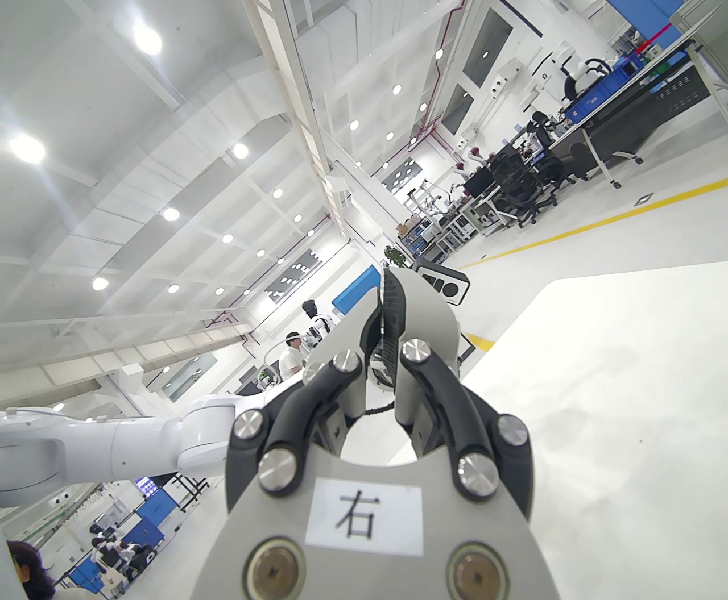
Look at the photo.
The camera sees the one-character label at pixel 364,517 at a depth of 0.2 feet.
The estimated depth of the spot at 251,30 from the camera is 8.3 feet.
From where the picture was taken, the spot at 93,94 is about 6.6 feet away.
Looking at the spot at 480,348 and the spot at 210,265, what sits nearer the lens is the spot at 480,348.
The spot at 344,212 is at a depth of 22.8 feet.
